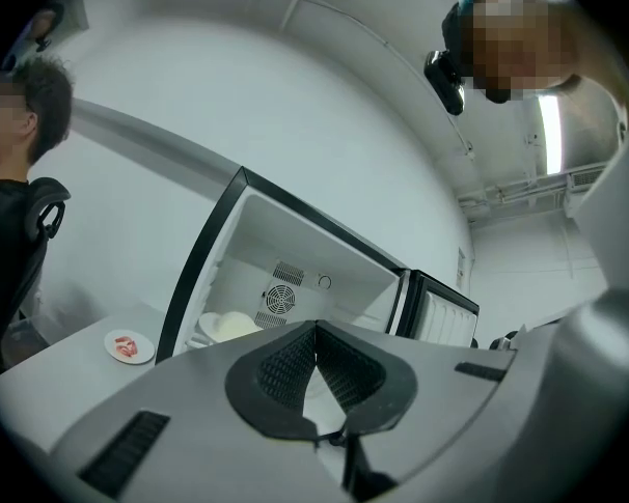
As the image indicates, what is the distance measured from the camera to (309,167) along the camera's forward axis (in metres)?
0.72

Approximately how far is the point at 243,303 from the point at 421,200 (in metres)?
1.59

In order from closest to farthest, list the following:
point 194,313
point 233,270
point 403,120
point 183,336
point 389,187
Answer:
point 183,336 → point 194,313 → point 233,270 → point 389,187 → point 403,120

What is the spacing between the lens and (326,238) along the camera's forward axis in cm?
26.3

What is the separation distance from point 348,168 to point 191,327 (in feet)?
3.15

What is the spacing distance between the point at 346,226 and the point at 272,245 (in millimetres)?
494

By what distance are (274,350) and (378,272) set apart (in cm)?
31.7

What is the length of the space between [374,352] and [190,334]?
257 mm

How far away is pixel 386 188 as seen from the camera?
3.261 ft

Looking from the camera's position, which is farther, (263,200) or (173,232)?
(173,232)

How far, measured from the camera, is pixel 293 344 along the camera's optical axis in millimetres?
81

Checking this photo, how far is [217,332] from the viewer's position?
0.23 meters

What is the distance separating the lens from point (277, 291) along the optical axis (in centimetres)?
40.9

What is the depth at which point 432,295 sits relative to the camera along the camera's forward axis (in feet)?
1.06

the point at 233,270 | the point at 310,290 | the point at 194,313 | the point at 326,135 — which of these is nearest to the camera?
the point at 194,313

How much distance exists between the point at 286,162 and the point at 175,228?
1.970ft

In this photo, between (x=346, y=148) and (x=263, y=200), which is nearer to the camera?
(x=263, y=200)

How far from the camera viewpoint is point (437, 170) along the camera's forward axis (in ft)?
5.27

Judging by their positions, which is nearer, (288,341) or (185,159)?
(288,341)

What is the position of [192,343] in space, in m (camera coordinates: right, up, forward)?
(-0.175, -0.135, 0.175)

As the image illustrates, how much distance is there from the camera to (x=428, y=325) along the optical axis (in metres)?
0.32

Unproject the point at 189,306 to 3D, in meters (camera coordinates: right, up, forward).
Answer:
(-0.154, -0.069, 0.159)

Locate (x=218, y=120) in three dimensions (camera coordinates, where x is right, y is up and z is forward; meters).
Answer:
(-0.433, 0.588, 0.512)
